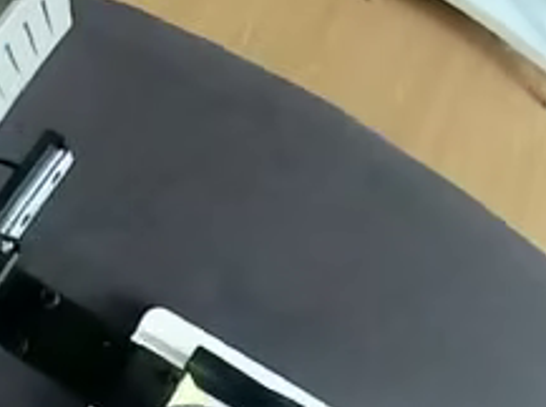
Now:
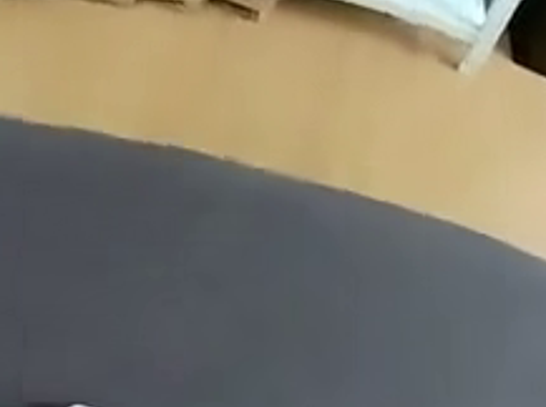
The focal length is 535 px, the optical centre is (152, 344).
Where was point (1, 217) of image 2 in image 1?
[124, 107]
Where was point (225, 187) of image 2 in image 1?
[350, 145]
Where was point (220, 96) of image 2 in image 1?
[314, 60]
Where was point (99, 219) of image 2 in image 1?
[224, 137]
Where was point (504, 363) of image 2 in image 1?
out of view
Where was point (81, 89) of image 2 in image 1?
[181, 13]
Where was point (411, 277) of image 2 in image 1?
[493, 284]
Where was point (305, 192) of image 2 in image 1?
[421, 175]
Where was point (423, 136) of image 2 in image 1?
[497, 160]
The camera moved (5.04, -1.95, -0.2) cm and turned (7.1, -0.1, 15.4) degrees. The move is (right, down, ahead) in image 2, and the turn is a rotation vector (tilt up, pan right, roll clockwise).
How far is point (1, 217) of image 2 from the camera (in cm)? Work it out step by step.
In image 1: (124, 107)
Lens distortion: too large to triangulate
Depth ≈ 35.2 cm
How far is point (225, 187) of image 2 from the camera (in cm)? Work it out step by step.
In image 1: (350, 145)
Lens distortion: too large to triangulate
Depth ≈ 33.9 cm
